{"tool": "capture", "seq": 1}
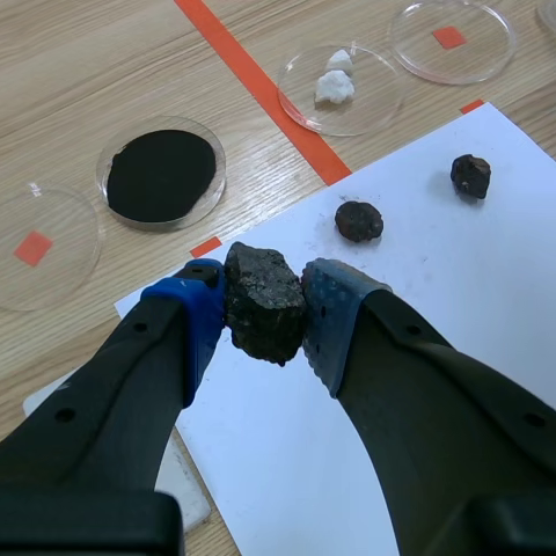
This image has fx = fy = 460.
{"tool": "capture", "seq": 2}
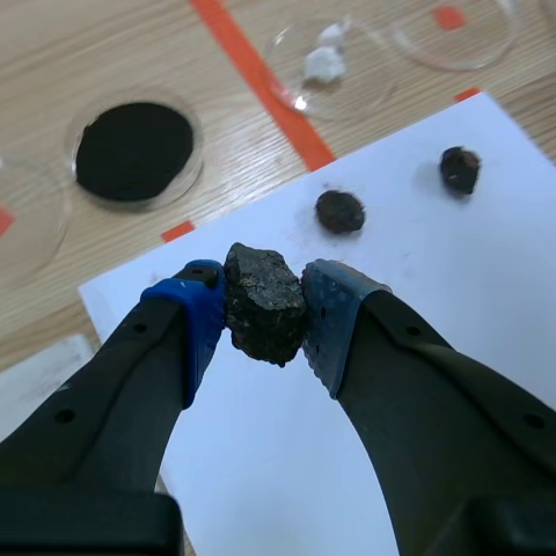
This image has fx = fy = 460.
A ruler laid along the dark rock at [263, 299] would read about 3.5 centimetres.
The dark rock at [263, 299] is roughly 2.4 centimetres across.
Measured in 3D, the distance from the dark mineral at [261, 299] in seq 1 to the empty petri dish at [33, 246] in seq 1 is 22.4 centimetres.
